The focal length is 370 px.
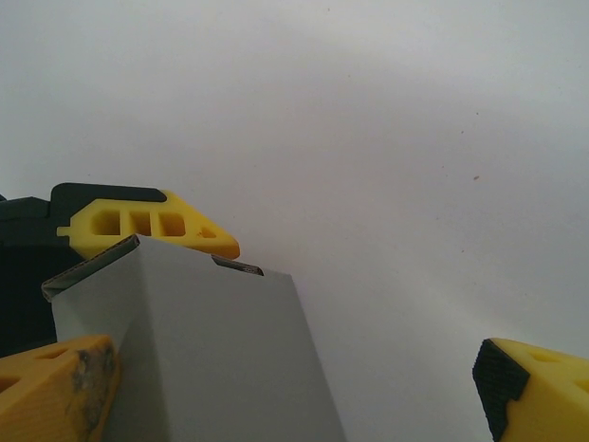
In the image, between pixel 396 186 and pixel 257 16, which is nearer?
pixel 396 186

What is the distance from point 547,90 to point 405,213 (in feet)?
0.26

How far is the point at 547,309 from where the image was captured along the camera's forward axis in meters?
0.14

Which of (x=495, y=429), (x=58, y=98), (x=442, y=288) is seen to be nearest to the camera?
(x=495, y=429)

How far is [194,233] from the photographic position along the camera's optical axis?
0.15 meters

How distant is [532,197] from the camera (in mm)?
152

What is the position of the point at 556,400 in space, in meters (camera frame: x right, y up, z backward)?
(0.047, -0.033, -0.067)

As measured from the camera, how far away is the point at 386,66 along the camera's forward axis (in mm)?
195

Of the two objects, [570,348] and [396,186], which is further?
[396,186]

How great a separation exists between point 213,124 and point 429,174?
0.14 meters

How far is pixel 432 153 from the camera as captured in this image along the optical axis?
0.17 m

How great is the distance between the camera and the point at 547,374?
71 mm

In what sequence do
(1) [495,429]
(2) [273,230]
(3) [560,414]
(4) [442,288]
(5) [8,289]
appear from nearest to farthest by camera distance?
(3) [560,414], (1) [495,429], (5) [8,289], (4) [442,288], (2) [273,230]

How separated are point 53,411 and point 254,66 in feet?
0.70

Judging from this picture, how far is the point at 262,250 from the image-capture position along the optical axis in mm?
200

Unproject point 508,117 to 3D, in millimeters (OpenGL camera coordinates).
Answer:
(96, 46, -164)

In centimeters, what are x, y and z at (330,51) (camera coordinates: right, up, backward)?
(2.1, 9.8, -21.3)

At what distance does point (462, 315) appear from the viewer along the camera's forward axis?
6.01 inches

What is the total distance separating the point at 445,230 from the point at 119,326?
0.436 ft

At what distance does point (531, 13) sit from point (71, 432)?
9.11 inches

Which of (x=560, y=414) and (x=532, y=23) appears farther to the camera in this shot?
(x=532, y=23)

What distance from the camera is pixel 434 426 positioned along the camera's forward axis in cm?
14.7

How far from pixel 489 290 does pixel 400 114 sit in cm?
9.3
